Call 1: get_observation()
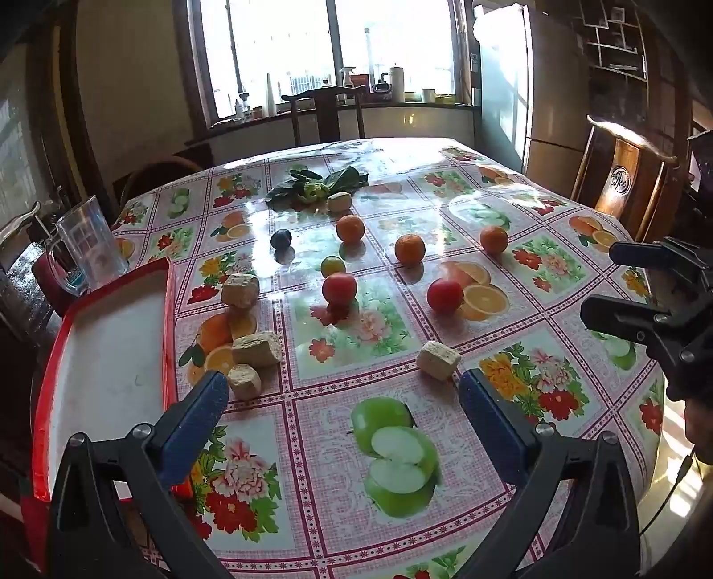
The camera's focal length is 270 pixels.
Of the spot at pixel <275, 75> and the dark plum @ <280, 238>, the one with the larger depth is the spot at pixel <275, 75>.
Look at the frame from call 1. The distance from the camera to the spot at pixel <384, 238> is 34.0 centimeters.
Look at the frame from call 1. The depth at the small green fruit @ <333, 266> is 27.5 centimeters.
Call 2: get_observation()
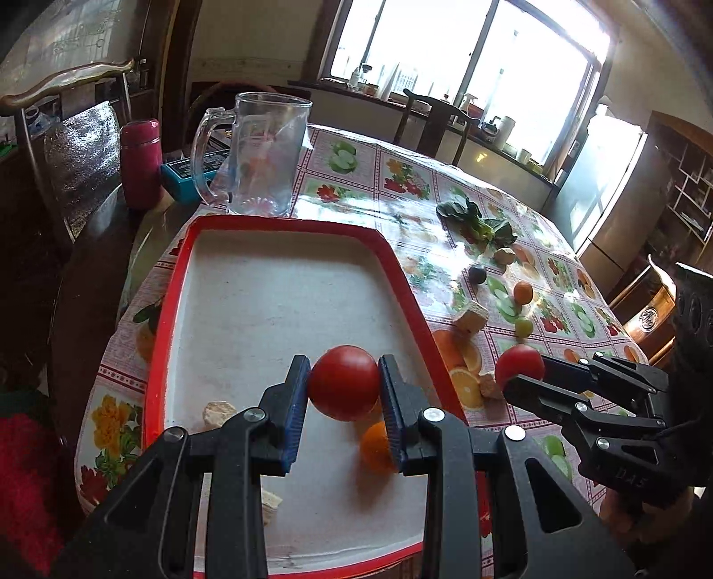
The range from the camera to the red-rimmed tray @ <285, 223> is 28.1 centimeters.
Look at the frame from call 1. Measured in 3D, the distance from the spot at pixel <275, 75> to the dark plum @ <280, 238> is 163.8 centimeters.
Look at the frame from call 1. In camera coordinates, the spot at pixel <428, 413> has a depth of 17.0 centimeters.
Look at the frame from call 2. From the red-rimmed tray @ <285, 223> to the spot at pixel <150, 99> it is 141.5 centimeters.
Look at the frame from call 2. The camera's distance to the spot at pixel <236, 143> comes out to 23.0 centimeters.
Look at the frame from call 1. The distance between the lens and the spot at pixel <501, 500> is 11.1 centimeters.
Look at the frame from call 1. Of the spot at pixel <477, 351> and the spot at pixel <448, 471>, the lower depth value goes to the spot at pixel <448, 471>.
